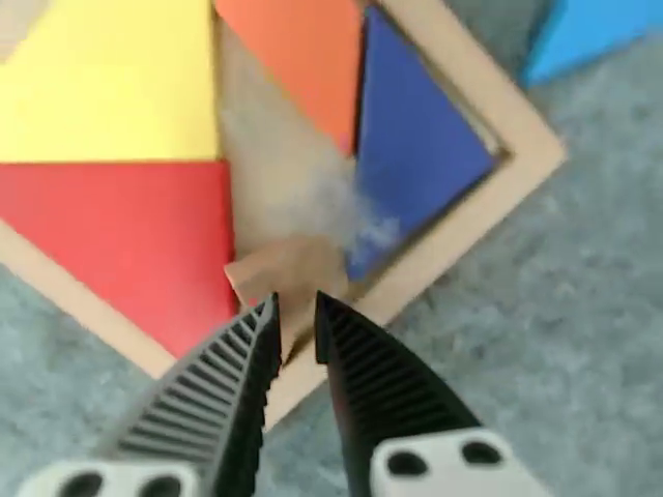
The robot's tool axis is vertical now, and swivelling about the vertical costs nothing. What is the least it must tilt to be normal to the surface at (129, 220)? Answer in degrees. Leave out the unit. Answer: 2
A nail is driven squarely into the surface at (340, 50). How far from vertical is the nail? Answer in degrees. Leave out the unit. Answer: 5
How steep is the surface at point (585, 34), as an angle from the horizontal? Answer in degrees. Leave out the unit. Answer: 5
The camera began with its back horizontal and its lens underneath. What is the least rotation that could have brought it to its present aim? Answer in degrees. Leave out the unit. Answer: 15
